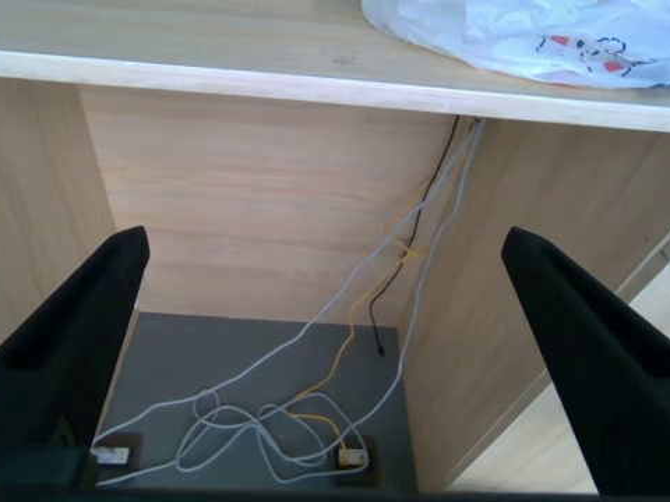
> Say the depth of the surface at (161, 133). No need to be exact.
897 millimeters
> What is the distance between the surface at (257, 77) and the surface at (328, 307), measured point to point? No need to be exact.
1043 millimeters
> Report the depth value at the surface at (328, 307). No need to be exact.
1279 millimeters
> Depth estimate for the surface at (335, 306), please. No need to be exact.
1276 millimeters
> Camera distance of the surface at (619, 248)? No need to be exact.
549 millimeters
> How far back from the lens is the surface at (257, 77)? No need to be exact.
268 millimeters
